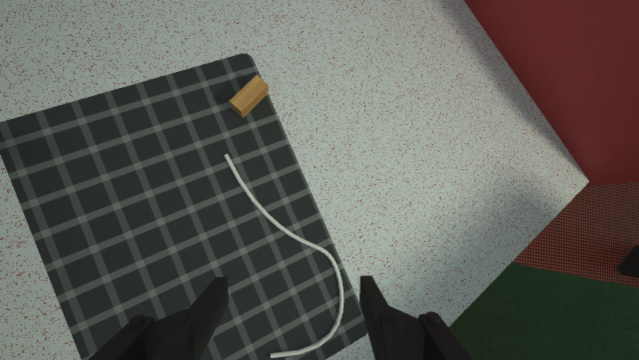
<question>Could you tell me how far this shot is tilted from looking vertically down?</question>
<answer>14°</answer>
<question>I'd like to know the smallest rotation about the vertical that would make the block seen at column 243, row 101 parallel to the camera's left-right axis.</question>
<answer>50°</answer>
